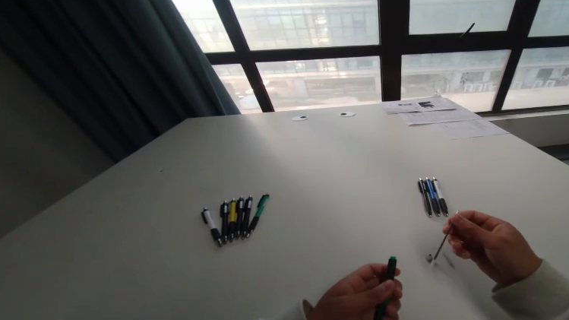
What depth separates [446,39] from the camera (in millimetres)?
1140

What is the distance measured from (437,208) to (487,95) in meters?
1.633

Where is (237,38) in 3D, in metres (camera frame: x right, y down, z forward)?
(-0.213, -0.827, 1.405)

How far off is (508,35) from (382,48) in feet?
2.565

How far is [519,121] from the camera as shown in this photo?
126.4 cm

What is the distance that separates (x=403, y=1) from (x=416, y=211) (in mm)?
1406

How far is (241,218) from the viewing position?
53.7 cm

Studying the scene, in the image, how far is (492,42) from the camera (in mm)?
1107

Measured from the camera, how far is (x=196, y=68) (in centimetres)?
138.8

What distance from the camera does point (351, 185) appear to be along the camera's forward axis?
539 mm

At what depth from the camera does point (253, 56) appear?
146.7 cm

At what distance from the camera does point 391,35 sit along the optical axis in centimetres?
116.5

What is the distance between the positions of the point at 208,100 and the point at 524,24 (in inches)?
73.81

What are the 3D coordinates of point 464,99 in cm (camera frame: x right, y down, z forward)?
(127.8, -60.2, 142.0)

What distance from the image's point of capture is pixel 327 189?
551 millimetres

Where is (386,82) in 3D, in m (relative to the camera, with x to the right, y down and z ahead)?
(0.609, -0.647, 1.361)
